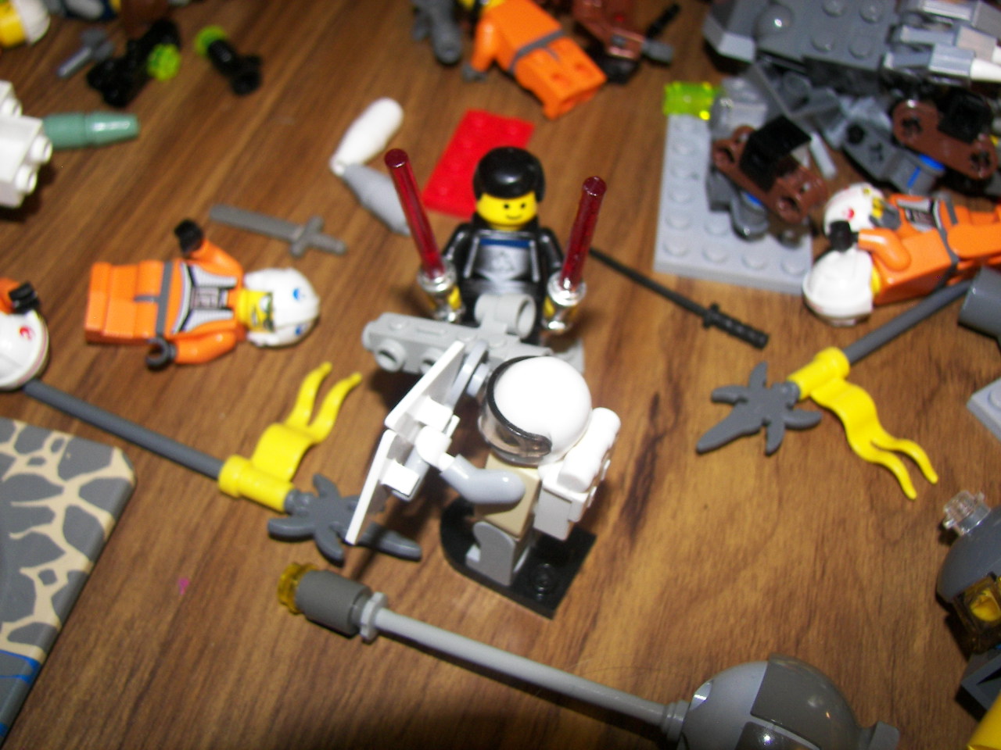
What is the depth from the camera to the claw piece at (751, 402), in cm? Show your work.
Opposite edges: (697, 450), (821, 414)
True span across the line of sight ≈ 2.4 cm
Apparent span = √((821 − 697)² + (450 − 414)²) = 129 px
Focal length ≈ 1040 px
Distance from the camera = focal length × true span / apparent span = 1040 × 2.4 / 129 = 19.3 cm
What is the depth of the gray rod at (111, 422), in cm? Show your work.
Opposite edges: (24, 385), (219, 470)
True span across the line of sight ≈ 3.8 cm
Apparent span = √((219 − 24)² + (470 − 385)²) = 213 px
Distance from the camera = focal length × true span / apparent span = 1040 × 3.8 / 213 = 18.6 cm
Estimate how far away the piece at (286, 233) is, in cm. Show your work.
Opposite edges: (209, 211), (346, 248)
True span across the line of sight ≈ 3.0 cm
Apparent span = √((346 − 209)² + (248 − 211)²) = 142 px
Distance from the camera = focal length × true span / apparent span = 1040 × 3.0 / 142 = 22.0 cm
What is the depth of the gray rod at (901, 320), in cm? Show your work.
Opposite edges: (847, 357), (970, 281)
True span across the line of sight ≈ 2.9 cm
Apparent span = √((970 − 847)² + (357 − 281)²) = 145 px
Distance from the camera = focal length × true span / apparent span = 1040 × 2.9 / 145 = 20.8 cm
